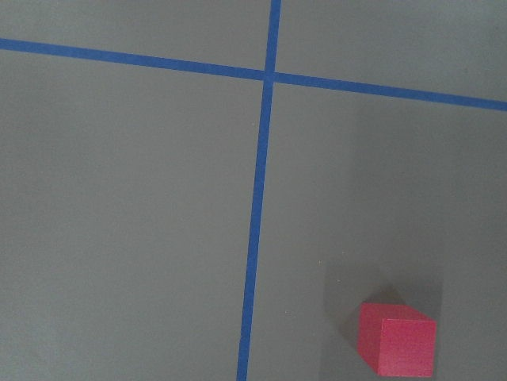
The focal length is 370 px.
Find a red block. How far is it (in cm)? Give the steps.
Pixel: (397, 333)
Opposite edges: (358, 337), (434, 343)
Apparent span = √((434 - 358)² + (343 - 337)²) = 76 px
Real span ≈ 6.9 cm
Distance from the camera = focal length · real span / apparent span = 370 · 6.9 / 76 = 33.6 cm
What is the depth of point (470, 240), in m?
0.379
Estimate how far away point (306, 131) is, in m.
0.363
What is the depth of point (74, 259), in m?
0.341
